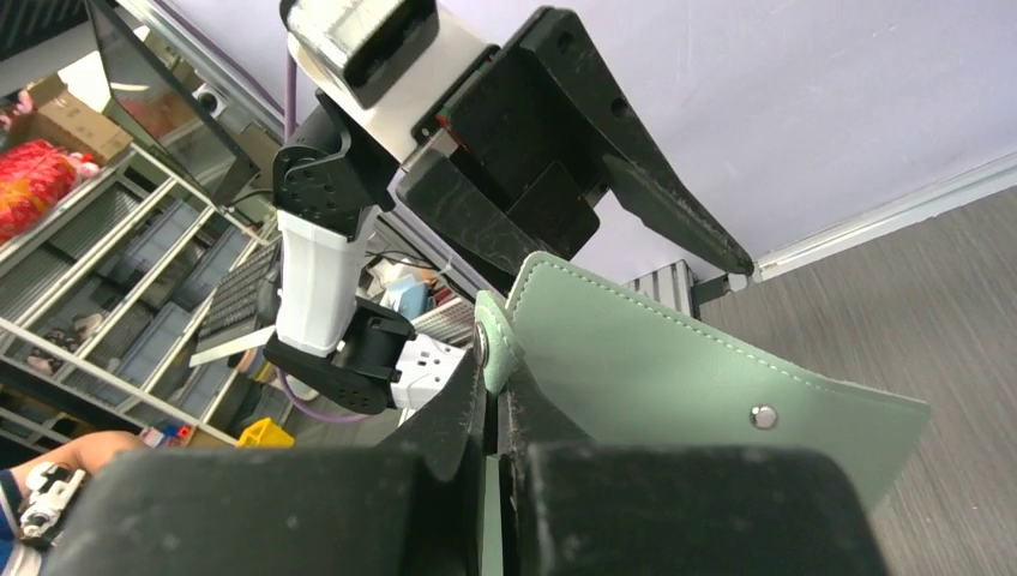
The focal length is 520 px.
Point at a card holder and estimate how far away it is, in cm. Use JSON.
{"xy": [651, 378], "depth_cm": 15.1}
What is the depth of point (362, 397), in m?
0.488
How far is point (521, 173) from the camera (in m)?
0.218
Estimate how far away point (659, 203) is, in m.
0.207
